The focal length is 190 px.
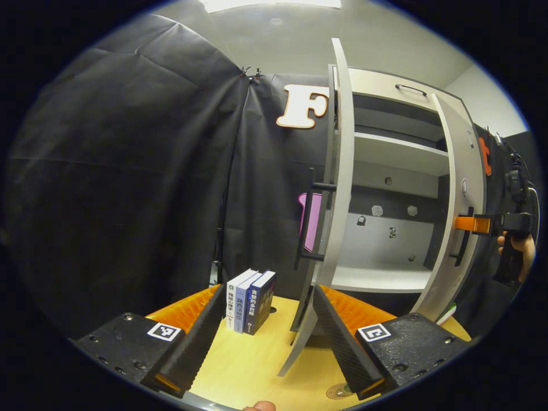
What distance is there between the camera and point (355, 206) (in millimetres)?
641

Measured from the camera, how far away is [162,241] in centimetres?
48.6

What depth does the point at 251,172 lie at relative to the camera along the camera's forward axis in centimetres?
81.7

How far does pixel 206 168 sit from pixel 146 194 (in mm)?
278

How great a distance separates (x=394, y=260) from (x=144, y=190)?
895 millimetres

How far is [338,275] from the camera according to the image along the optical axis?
48.5cm

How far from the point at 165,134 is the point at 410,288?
86.2 centimetres

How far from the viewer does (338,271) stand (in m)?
0.517

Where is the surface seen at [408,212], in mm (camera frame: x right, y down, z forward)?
(526, 26, 574)

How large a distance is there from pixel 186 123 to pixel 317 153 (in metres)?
0.571

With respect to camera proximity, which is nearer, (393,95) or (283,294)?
(393,95)

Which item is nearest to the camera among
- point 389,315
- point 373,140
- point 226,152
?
point 389,315

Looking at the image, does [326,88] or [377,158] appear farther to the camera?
[326,88]

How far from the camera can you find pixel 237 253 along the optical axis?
0.796 m

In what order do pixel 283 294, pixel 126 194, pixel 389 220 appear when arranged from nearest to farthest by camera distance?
pixel 126 194
pixel 389 220
pixel 283 294

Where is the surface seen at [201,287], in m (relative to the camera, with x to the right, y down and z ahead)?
(-0.306, 0.391, 0.655)

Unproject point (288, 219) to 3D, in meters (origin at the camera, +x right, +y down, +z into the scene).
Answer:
(0.066, 0.072, 0.822)

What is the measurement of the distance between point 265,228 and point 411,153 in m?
0.685

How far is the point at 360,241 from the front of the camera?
631 millimetres

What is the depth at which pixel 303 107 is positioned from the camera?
31.14 inches

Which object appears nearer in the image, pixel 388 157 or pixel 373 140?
pixel 373 140

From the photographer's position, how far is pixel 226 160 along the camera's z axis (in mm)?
738

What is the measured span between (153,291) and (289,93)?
3.832ft
